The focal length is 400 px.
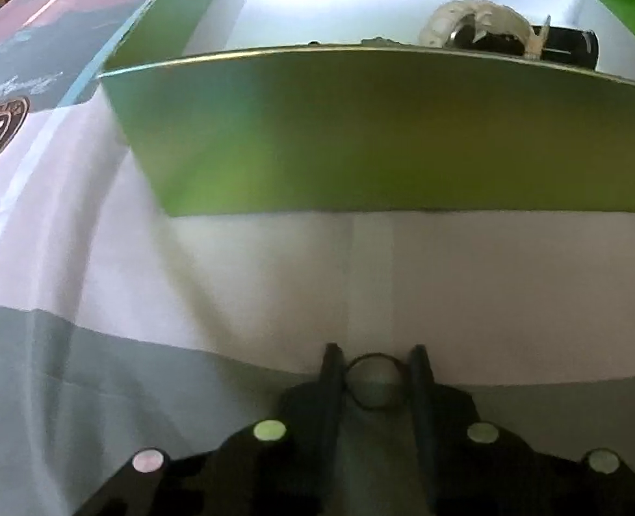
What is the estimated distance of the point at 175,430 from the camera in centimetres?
11.5

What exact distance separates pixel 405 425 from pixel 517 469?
0.053m

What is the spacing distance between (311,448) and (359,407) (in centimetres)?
4.2

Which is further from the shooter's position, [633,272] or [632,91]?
[633,272]

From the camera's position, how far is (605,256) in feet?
0.446

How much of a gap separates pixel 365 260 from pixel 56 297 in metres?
0.123

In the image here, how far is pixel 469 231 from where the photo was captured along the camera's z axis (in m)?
0.145

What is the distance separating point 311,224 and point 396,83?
0.216ft

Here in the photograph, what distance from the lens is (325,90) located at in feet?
0.333

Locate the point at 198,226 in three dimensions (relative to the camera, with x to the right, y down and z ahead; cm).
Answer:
(-4.7, -1.2, 15.2)

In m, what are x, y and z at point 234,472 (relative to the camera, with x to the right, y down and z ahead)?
(-0.017, 0.041, 0.069)

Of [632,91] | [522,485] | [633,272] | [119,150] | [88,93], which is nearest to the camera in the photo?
[522,485]

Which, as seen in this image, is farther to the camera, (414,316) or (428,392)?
(414,316)

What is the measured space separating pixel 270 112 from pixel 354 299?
0.066m

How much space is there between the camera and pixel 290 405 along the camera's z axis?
93 millimetres

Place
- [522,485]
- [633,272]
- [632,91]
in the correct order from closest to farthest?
[522,485] < [632,91] < [633,272]

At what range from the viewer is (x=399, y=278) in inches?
5.41

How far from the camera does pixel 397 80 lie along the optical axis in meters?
0.097

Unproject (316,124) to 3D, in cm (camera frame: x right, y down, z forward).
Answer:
(-0.1, -3.9, 11.3)

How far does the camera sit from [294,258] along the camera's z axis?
144 millimetres

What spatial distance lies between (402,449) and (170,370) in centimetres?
7.9

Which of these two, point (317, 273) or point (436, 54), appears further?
point (317, 273)

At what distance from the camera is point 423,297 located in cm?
13.4
